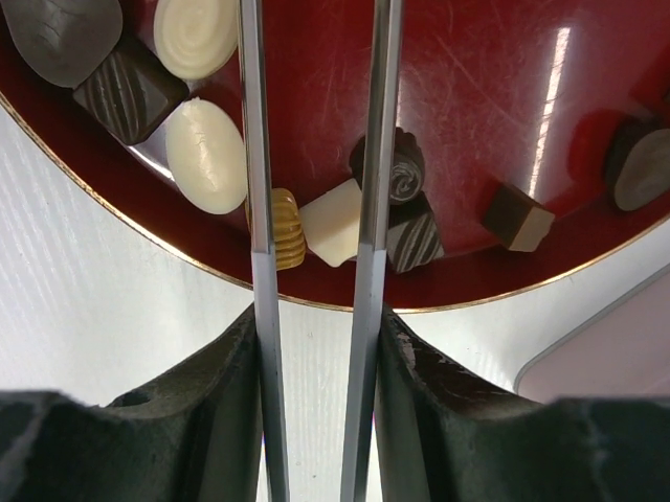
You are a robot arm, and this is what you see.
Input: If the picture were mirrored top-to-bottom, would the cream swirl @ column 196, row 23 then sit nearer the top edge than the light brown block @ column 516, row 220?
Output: no
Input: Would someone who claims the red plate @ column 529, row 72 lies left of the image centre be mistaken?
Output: yes
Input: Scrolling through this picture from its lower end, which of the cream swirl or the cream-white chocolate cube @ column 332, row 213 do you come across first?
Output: the cream-white chocolate cube
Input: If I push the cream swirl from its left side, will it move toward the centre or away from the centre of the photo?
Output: toward the centre
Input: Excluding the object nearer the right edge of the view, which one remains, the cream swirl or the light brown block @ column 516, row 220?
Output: the cream swirl
